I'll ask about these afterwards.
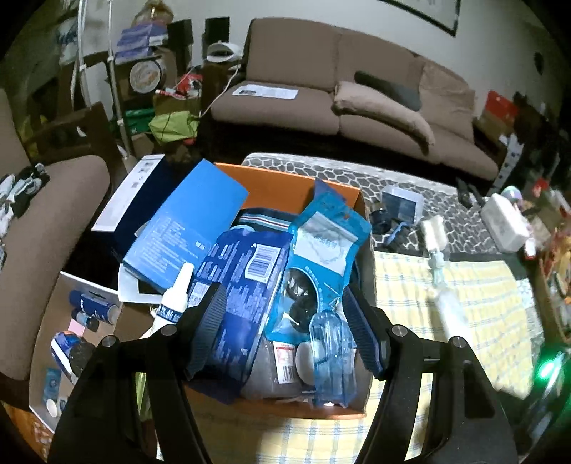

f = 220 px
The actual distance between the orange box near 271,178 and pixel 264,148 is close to 0.798 metres.
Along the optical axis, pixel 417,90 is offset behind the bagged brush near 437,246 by 0.800 metres.
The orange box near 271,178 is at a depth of 0.323 metres.
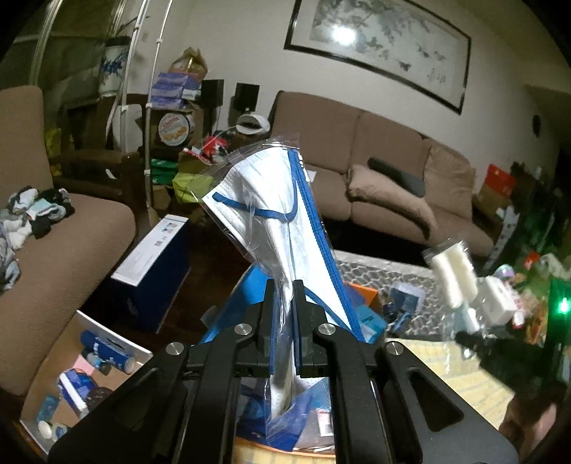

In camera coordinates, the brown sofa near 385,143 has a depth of 1.423 metres.
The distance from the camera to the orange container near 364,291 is 0.376 metres.
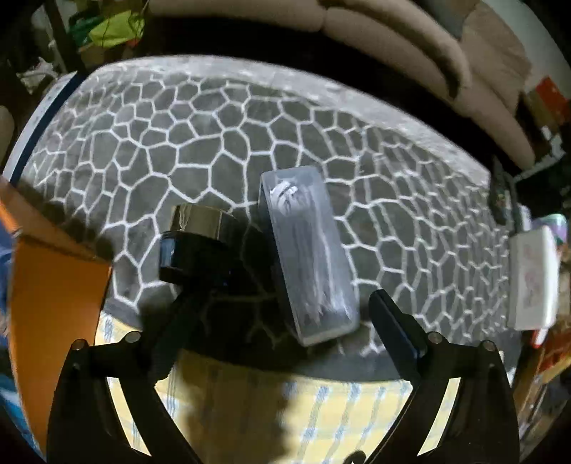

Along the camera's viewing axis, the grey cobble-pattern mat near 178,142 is 0.163 metres out.
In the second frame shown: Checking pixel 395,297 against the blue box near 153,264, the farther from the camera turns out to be the blue box near 153,264.
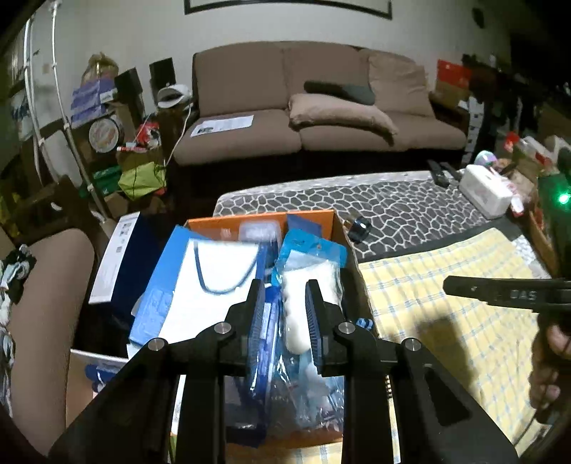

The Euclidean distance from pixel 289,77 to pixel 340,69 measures 0.384 metres.
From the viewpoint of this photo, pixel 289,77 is 1.219 metres away.
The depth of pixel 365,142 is 0.958 metres.
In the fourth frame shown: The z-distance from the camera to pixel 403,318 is 0.283 metres.
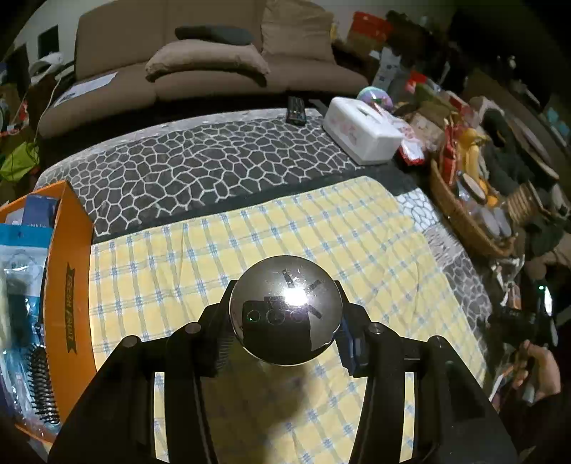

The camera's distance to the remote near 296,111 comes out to 0.515 metres.
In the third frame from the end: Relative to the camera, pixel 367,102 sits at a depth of 0.223 metres.
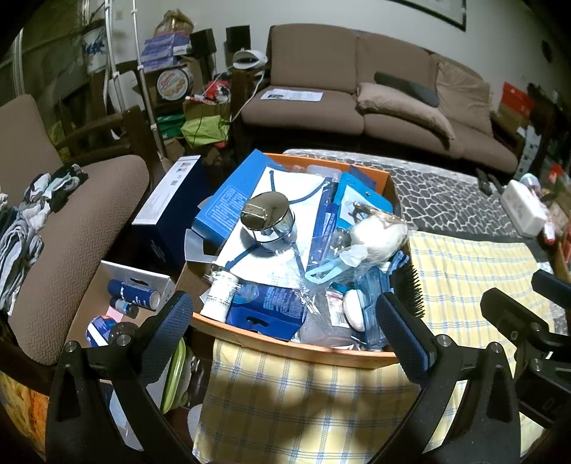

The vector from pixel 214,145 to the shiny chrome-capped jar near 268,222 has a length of 1.170 metres.
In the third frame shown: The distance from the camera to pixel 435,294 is 0.175 metres.
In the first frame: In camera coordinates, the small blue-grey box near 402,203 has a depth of 0.383 metres.
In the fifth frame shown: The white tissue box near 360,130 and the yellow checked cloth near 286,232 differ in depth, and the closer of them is the yellow checked cloth.
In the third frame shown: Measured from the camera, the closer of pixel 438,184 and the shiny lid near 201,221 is the shiny lid near 201,221.
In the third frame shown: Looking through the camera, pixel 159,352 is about 0.064 metres away.
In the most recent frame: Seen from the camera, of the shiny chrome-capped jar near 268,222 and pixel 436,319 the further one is pixel 436,319.
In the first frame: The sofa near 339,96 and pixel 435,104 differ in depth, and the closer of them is the sofa near 339,96.
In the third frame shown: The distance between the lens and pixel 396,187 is 0.195 metres.
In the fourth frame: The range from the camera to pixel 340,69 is 1.220 metres.
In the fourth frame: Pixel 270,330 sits 0.175 metres from the camera.
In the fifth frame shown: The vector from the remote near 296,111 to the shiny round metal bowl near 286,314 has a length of 0.551 metres.
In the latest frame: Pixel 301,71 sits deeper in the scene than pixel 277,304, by 1.024 metres.
